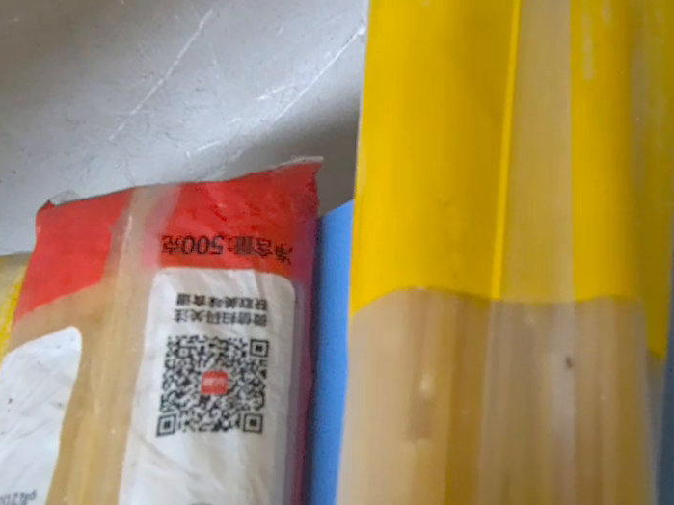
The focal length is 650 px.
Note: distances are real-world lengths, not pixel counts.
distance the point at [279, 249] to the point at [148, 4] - 171mm
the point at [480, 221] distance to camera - 88mm
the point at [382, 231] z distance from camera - 92mm
